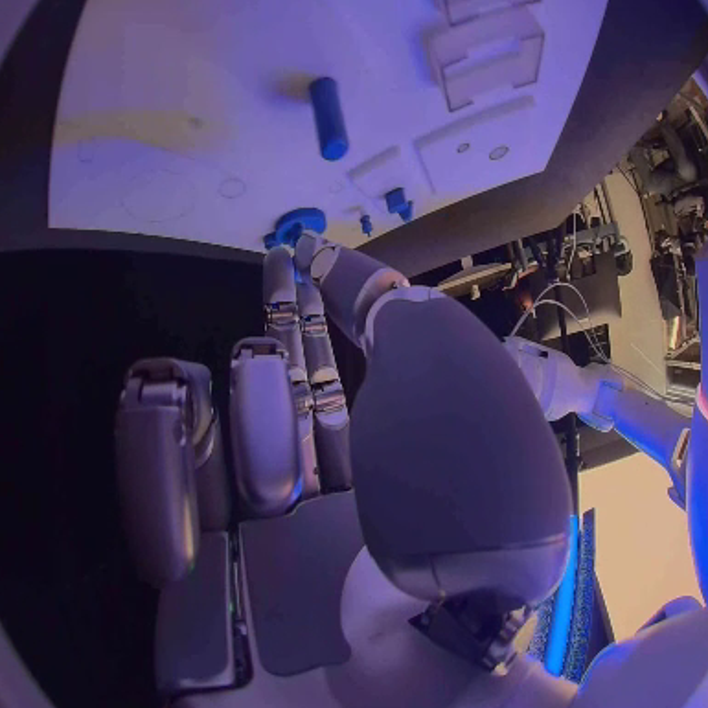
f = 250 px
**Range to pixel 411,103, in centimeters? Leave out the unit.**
13.9

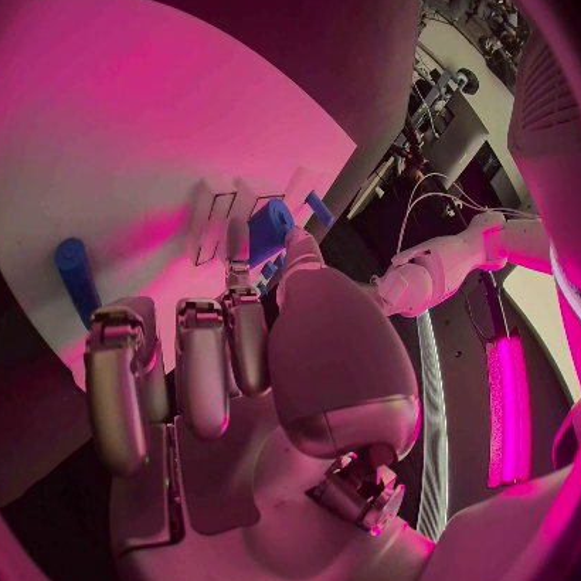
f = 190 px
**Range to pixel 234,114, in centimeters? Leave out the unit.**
7.9

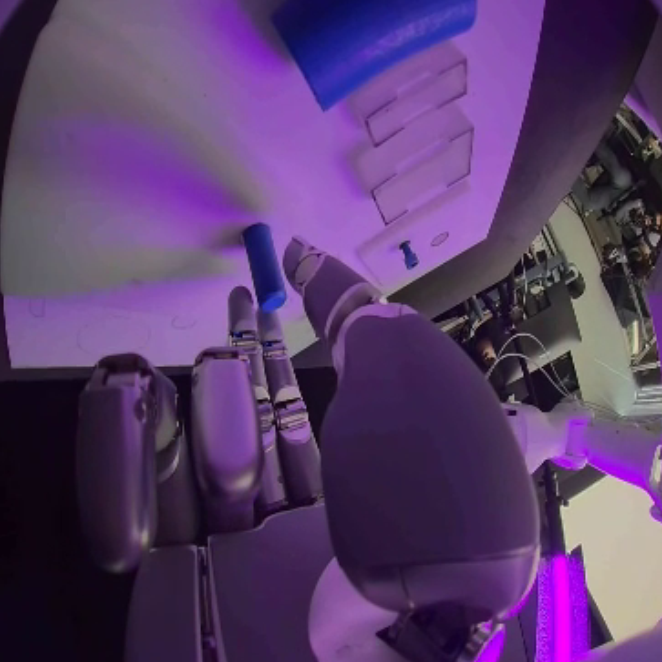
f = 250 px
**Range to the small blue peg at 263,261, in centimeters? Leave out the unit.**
12.6

